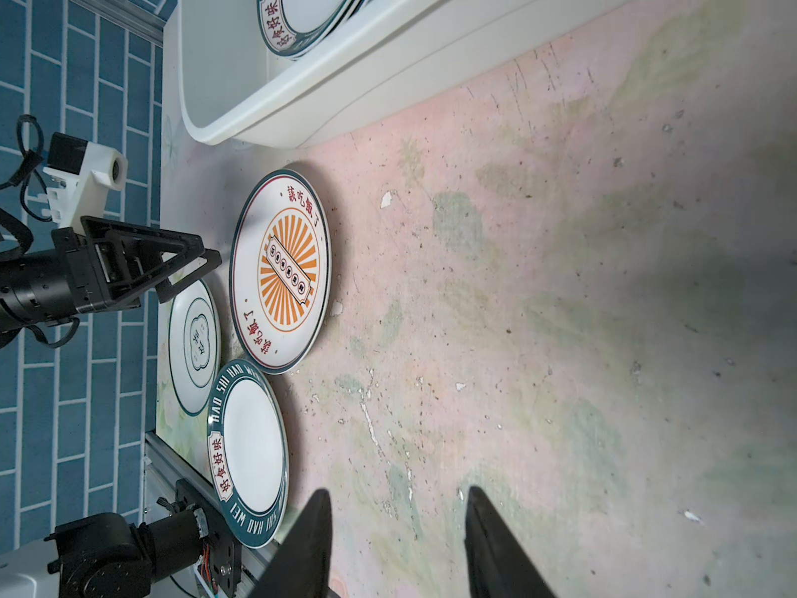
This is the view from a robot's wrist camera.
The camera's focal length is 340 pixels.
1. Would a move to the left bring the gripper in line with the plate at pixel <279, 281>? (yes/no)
Yes.
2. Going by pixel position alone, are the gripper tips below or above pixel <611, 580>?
Above.
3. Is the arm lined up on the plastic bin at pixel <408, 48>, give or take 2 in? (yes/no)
No.
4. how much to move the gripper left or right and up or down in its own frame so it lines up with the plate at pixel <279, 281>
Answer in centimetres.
Left: 11.1 cm / down: 4.2 cm.
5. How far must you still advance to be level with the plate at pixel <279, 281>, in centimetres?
Around 25.2 cm.
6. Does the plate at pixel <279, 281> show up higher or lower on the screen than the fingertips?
Higher.
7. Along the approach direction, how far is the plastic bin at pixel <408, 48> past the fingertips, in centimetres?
Around 13.6 cm.
